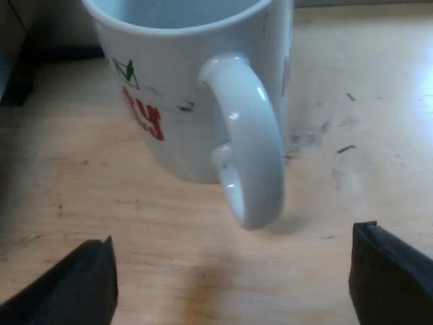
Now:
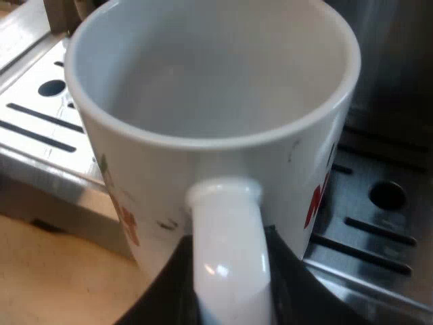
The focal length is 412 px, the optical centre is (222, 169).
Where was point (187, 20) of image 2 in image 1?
out of view
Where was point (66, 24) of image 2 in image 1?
out of view
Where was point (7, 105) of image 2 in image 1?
out of view
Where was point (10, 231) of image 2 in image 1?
out of view
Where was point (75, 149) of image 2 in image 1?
out of view
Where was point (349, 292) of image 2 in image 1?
out of view
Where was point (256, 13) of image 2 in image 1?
out of view
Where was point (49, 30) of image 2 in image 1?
out of view
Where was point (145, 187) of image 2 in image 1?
moved
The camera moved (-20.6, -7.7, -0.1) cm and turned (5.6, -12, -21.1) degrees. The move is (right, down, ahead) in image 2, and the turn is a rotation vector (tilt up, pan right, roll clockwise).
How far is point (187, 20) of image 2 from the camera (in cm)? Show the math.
Match in image 1: out of view, so can't triangulate
Depth ≈ 15.2 cm
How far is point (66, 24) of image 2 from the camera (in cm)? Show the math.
Match in image 1: out of view, so can't triangulate
Depth ≈ 32.4 cm
